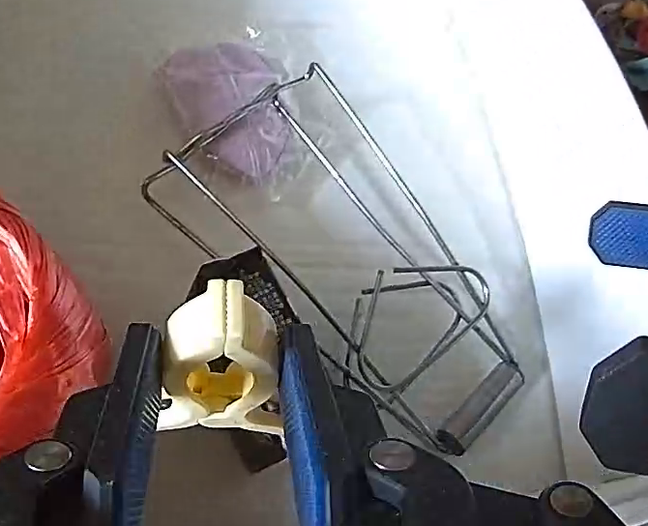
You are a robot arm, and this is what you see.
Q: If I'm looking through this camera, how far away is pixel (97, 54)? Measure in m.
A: around 0.29 metres
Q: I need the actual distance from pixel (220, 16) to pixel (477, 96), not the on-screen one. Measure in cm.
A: around 16 centimetres
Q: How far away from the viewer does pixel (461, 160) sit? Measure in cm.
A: around 32 centimetres
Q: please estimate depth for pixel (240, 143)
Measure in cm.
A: around 27 centimetres
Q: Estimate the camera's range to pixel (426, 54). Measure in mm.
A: around 354 millimetres
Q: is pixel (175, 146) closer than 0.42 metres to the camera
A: yes
